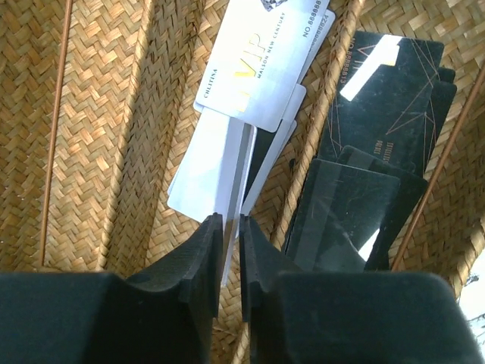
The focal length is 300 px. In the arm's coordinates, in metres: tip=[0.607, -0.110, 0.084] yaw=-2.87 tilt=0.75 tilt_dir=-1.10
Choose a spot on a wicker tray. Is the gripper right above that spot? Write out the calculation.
Wicker tray: pixel (98, 152)
Where the gripper would land: (241, 212)
Gap right in the image ≈ -0.106 m
Gap up in the image ≈ 0.034 m
Image right, in the arm's axes = (cos(yaw), sin(yaw)) = (cos(-2.87), sin(-2.87)) = (-0.963, -0.268)
Image up, in the arm's axes = (-sin(yaw), cos(yaw)) = (0.268, -0.963)
Move = gap right × image right + gap up × image up = -0.106 × (-0.963, -0.268) + 0.034 × (0.268, -0.963) = (0.111, -0.004) m
New position = tip + move = (0.607, -0.110) + (0.111, -0.004) = (0.718, -0.114) m
Distance to move = √(0.111² + (-0.004)²) = 0.111 m
Lined up (within 0.02 m)? 0.111 ≥ 0.02, so no
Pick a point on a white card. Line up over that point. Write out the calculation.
White card: pixel (236, 178)
Where the gripper would land: (241, 212)
Gap right in the image ≈ -0.005 m
Gap up in the image ≈ 0.018 m
Image right, in the arm's axes = (cos(yaw), sin(yaw)) = (cos(-2.87), sin(-2.87)) = (-0.963, -0.268)
Image up, in the arm's axes = (-sin(yaw), cos(yaw)) = (0.268, -0.963)
Move = gap right × image right + gap up × image up = -0.005 × (-0.963, -0.268) + 0.018 × (0.268, -0.963) = (0.010, -0.016) m
New position = tip + move = (0.607, -0.110) + (0.010, -0.016) = (0.617, -0.126) m
Distance to move = √(0.010² + (-0.016)²) = 0.019 m
Lined up already (within 0.02 m)? 0.019 < 0.02, so yes
